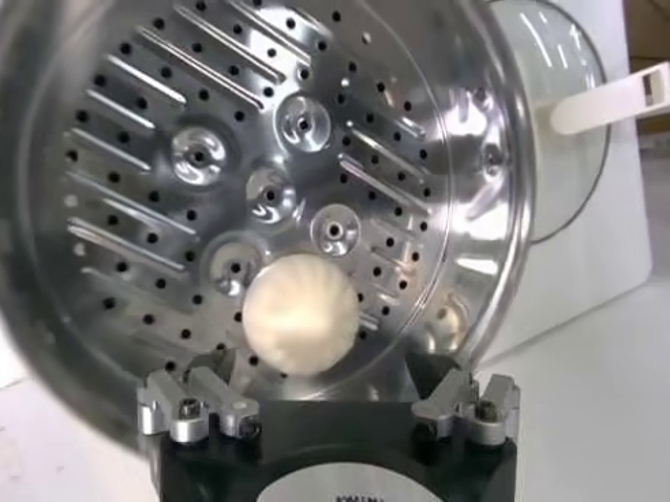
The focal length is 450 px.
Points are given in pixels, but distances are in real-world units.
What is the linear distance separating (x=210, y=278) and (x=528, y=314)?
1.485ft

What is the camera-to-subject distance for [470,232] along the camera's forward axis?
0.315m

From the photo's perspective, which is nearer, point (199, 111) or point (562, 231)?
point (199, 111)

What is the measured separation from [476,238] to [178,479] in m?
0.240

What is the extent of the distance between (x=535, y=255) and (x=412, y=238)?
320 mm

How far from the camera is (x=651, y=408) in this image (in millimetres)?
414

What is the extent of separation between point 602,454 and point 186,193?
383 millimetres

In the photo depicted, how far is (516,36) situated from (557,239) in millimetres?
255

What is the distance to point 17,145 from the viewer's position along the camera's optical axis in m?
0.204

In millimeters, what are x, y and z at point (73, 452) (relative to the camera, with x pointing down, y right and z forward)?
(182, -237, 384)

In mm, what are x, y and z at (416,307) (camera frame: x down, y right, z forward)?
(42, 59, 333)

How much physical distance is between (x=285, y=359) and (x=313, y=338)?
2.3 centimetres

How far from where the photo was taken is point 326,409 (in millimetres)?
162

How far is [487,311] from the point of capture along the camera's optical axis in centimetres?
27.6

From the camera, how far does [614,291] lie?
2.138 feet

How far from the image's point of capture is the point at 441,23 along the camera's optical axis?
0.912 feet

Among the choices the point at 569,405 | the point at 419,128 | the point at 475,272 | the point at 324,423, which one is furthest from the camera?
the point at 569,405

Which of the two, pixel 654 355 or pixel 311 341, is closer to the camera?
pixel 311 341

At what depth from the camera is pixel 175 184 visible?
263 mm

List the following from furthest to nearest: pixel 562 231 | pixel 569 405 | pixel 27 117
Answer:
pixel 562 231 > pixel 569 405 > pixel 27 117

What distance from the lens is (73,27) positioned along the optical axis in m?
0.219

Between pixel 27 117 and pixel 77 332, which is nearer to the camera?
pixel 27 117

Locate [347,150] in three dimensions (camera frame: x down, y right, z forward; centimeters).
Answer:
(-6.8, 0.8, 30.6)
